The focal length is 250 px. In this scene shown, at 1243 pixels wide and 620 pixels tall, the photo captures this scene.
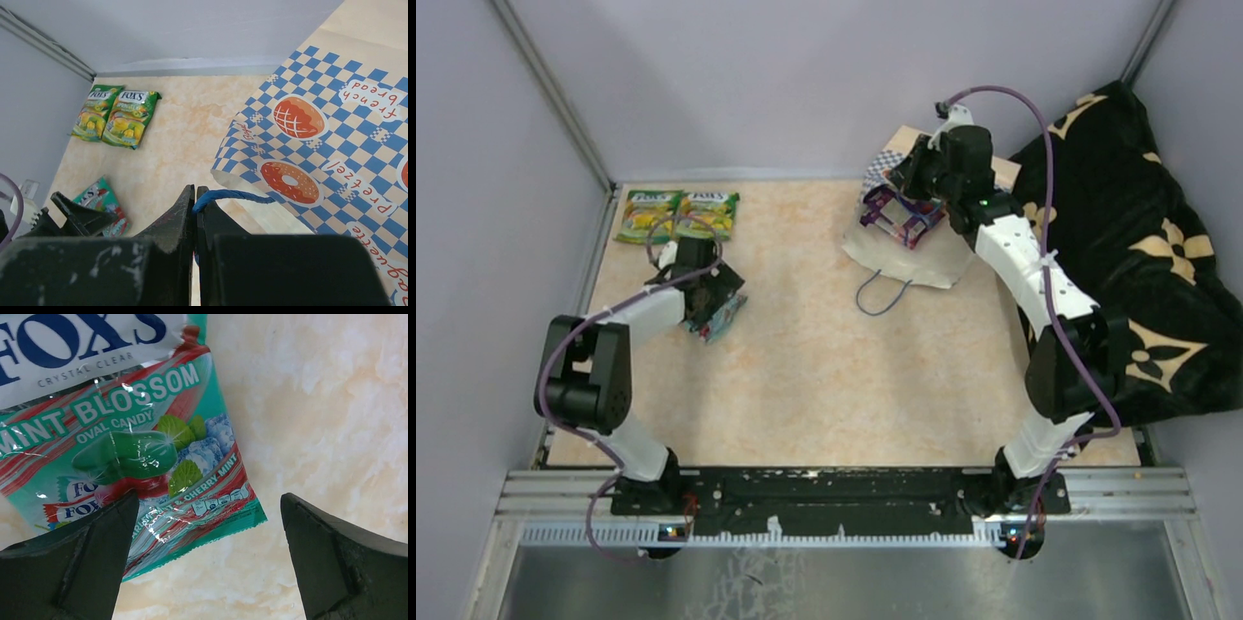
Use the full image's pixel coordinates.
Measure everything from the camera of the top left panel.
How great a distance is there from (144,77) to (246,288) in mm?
666

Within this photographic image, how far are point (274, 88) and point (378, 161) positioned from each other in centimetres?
11.7

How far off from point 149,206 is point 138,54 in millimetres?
383

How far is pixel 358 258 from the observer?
3.2 cm

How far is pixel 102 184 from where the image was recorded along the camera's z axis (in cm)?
57.1

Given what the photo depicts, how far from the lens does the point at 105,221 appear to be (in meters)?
0.461

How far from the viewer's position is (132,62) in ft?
2.216

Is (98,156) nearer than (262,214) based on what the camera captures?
No

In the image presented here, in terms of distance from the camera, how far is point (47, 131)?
72.8 centimetres

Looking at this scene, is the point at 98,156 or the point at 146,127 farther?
the point at 98,156

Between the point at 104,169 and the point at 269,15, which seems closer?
the point at 269,15

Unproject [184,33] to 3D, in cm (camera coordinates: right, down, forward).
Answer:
(-4.0, -24.3, 49.6)

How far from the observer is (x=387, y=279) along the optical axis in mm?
156

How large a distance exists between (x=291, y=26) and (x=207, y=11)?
0.456 feet

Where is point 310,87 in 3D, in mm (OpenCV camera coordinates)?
(109, -69, 253)

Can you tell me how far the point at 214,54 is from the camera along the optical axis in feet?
1.735

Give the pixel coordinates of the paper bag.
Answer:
[331,150]

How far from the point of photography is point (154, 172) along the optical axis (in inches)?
20.88
